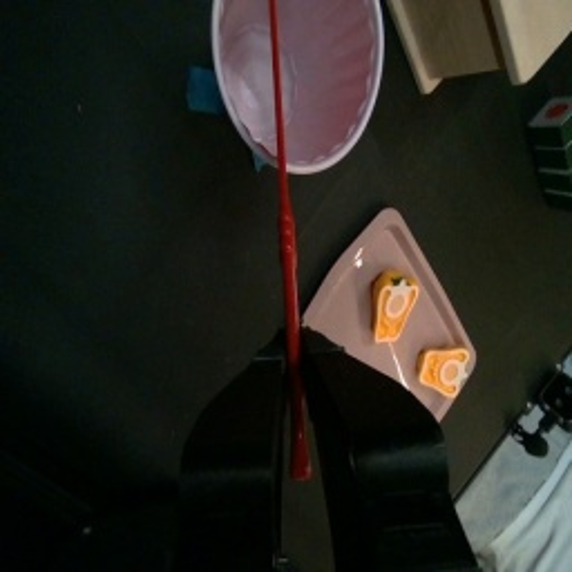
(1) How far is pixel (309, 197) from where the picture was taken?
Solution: 11.9 inches
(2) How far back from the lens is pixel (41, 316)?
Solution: 10.4 inches
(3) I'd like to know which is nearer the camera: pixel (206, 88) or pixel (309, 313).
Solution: Pixel (206, 88)
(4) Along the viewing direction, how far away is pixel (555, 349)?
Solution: 17.8 inches
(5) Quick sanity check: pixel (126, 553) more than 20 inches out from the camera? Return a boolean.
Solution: False
